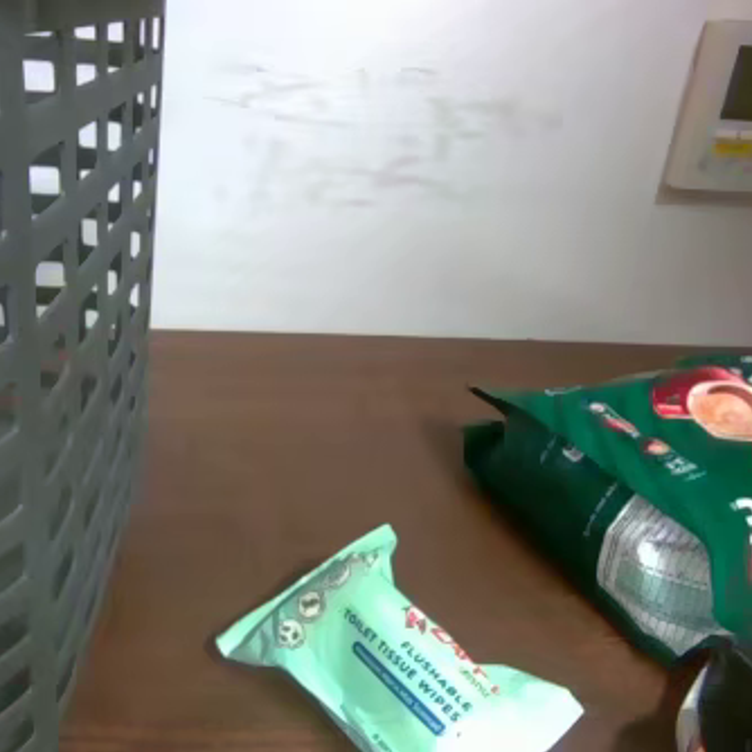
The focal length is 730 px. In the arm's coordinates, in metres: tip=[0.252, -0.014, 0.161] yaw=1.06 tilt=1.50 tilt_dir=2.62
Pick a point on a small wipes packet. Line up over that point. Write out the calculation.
Small wipes packet: pixel (401, 674)
Going straight down, the gripper lands: below the image
Error right in the image: about 0.030 m
Error up in the image: about 0.118 m
Image right, in the arm's axes = (cos(yaw), sin(yaw)) = (cos(1.06), sin(1.06)) = (0.489, 0.872)
Image up, in the arm's axes = (-sin(yaw), cos(yaw)) = (-0.872, 0.489)
Move = error right * image right + error up * image up = 0.030 * (0.489, 0.872) + 0.118 * (-0.872, 0.489) = (-0.088, 0.084) m
Target = tip + move = (0.252, -0.014) + (-0.088, 0.084) = (0.164, 0.070) m
Distance to move = sqrt((-0.088)^2 + 0.084^2) = 0.122 m
Lined up before moving (within 0.02 m)? 0.122 >= 0.02, so no
